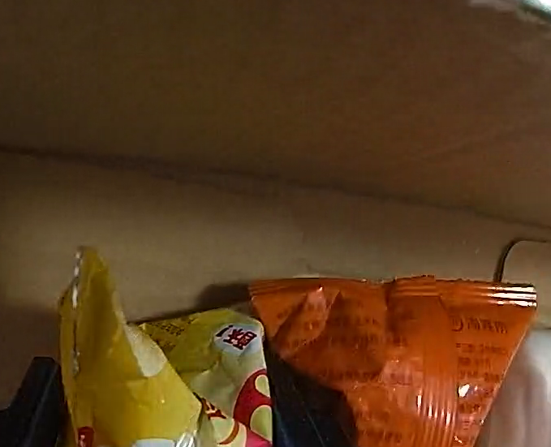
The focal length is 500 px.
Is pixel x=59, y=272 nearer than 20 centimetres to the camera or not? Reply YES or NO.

YES

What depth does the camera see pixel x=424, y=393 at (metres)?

0.107 metres or so.

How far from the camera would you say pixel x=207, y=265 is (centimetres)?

Around 13.6 centimetres.

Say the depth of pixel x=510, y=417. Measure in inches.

5.2 inches or so.

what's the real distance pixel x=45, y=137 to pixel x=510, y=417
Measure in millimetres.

About 150 millimetres apart.

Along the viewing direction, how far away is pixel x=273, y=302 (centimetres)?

12.0 centimetres.

